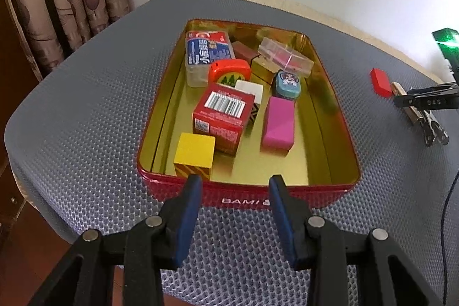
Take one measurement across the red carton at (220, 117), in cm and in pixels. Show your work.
True size ≈ 4.6 cm
Opposite edges: (194, 108), (245, 127)
Apparent size = √((245 - 194)² + (127 - 108)²) = 54 px
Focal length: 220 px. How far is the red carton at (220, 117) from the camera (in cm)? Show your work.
Depth = focal length × true size / apparent size = 220 × 4.6 / 54 = 18.7 cm
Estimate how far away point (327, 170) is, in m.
0.21
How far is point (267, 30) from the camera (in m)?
0.29
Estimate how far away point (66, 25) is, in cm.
46.3
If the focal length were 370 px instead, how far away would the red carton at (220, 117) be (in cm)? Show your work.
Depth = focal length × true size / apparent size = 370 × 4.6 / 54 = 31.5 cm
